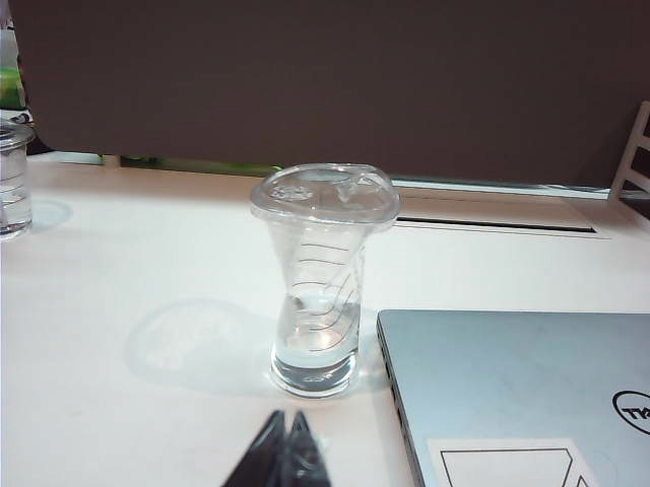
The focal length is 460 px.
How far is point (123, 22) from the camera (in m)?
0.610
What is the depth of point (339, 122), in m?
0.673
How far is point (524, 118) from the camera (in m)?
0.668
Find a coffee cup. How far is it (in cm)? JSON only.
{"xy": [322, 279], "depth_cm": 28.6}
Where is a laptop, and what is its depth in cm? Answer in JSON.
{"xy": [528, 390], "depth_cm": 31.4}
